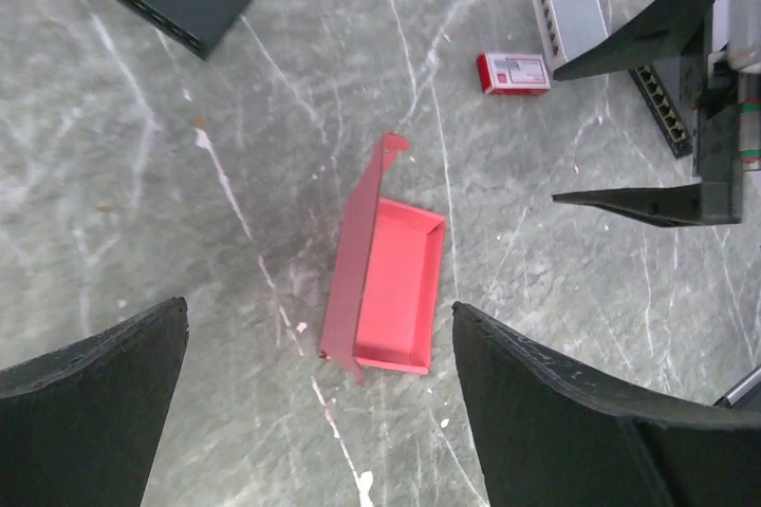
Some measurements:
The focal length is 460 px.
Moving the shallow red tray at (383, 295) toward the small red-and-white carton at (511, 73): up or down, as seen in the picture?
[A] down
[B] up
B
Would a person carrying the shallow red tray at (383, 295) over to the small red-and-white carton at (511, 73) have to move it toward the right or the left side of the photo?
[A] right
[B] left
A
